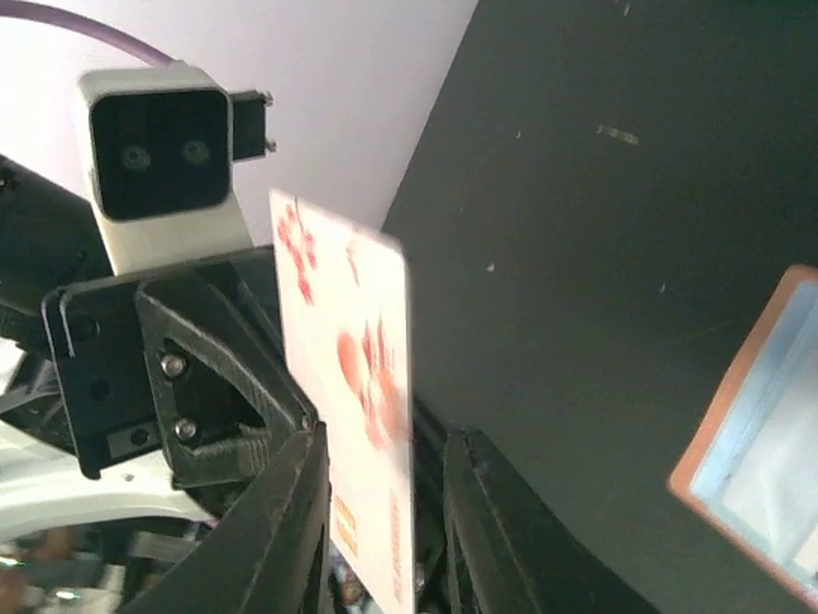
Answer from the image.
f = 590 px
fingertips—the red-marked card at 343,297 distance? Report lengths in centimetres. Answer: 3.0 centimetres.
